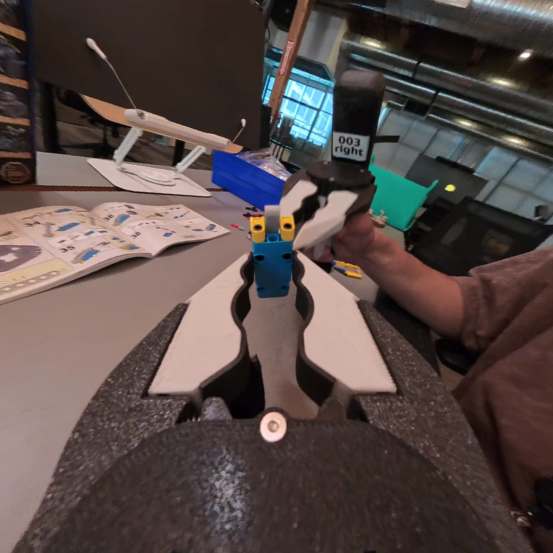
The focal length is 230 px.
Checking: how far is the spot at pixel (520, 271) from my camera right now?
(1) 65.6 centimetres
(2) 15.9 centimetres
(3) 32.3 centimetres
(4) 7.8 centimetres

3

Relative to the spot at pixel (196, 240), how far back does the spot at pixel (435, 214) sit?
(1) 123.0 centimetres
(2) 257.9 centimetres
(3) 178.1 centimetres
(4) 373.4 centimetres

2

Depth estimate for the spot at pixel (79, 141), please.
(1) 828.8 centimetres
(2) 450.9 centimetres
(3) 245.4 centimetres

3

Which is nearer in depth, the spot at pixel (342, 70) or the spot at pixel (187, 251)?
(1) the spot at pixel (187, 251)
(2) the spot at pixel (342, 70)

1

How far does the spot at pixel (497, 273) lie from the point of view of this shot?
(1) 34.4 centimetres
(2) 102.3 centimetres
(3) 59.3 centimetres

1

